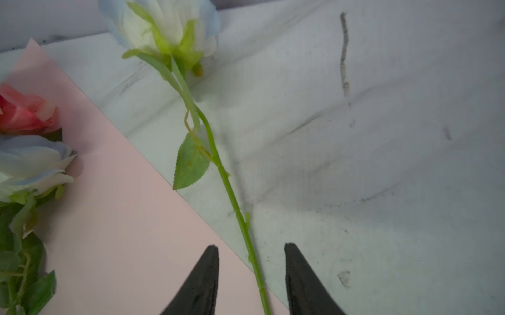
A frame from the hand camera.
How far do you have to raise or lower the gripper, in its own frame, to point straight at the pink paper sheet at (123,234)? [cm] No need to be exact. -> Down by 5 cm.
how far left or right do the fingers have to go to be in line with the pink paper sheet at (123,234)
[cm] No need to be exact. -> Left by 12 cm.
